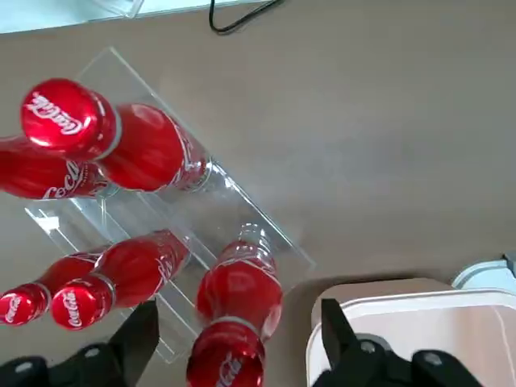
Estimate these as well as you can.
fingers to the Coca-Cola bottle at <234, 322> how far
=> 3.6 cm.
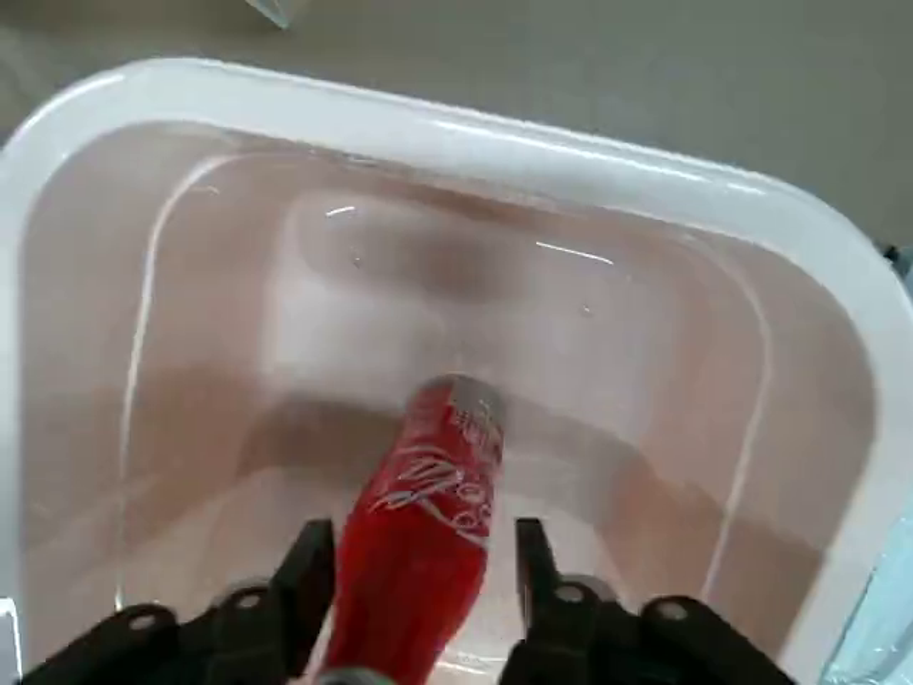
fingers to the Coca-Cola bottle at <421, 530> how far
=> 0.9 cm.
